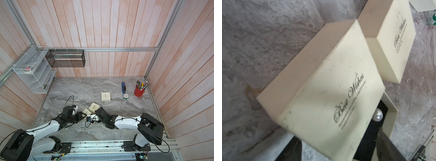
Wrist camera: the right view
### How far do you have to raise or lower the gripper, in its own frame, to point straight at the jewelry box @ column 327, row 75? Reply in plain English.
That's 0.048 m up, gripper frame.

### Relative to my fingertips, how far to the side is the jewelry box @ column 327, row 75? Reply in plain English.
Best guess: 0.007 m left.

